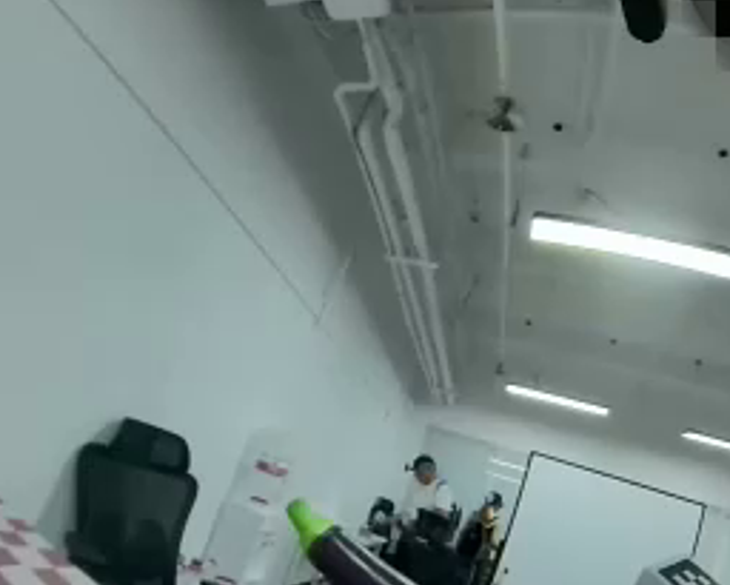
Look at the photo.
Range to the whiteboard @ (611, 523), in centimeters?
approximately 216.4 centimeters

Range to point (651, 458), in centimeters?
approximately 413.5 centimeters

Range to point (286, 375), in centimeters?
approximately 242.4 centimeters

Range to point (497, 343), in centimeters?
approximately 465.6 centimeters

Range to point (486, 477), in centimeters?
approximately 422.0 centimeters

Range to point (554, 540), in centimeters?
approximately 214.3 centimeters

